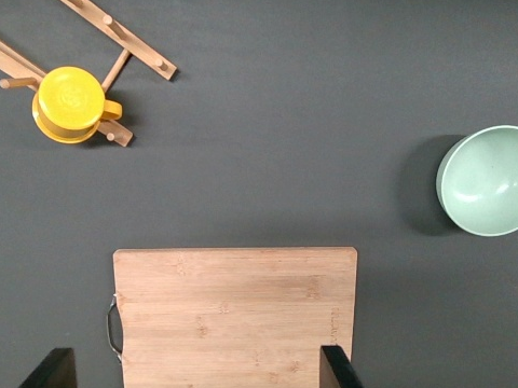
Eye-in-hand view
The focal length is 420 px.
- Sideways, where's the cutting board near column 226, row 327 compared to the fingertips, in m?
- 0.010 m right
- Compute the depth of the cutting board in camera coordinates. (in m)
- about 0.591 m
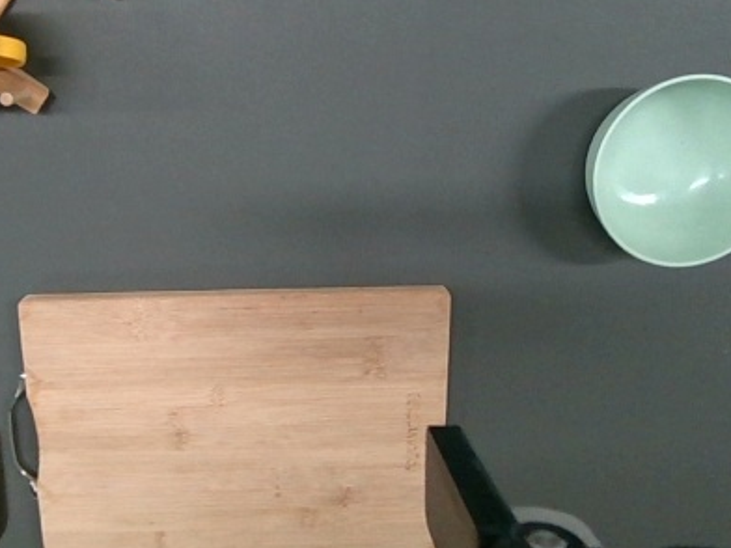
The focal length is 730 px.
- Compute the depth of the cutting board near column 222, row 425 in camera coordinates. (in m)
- about 0.575 m
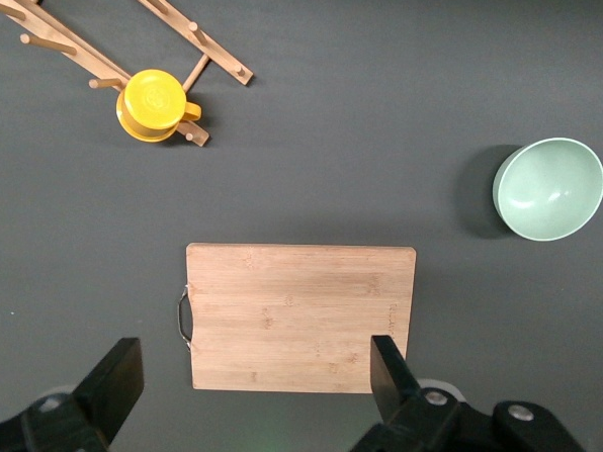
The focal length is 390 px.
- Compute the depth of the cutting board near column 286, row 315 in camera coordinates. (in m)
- about 0.588 m
